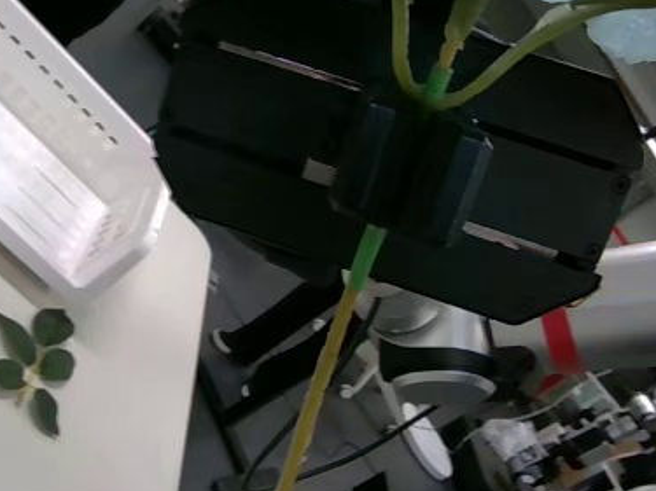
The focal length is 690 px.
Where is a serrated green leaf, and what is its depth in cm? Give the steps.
Pixel: (53, 324)
Opposite edges: (47, 310), (58, 343)
Size in pixels = sqrt((58 - 47)**2 + (343 - 310)**2) = 35 px
Physical size ~ 3.7 cm
Depth = focal length * physical size / size in pixels = 690 * 3.7 / 35 = 72.9 cm
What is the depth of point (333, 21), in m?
0.181
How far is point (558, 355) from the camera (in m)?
0.513
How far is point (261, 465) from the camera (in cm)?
233.0
